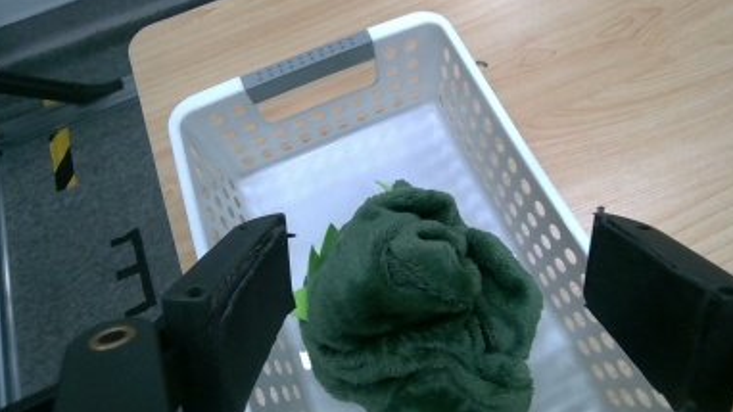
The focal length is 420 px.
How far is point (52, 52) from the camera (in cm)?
114.1
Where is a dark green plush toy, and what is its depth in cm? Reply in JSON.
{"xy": [421, 305], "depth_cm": 16.6}
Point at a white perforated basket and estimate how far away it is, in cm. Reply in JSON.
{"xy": [309, 66], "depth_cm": 24.3}
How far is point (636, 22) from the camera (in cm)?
33.1
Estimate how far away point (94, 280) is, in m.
0.901
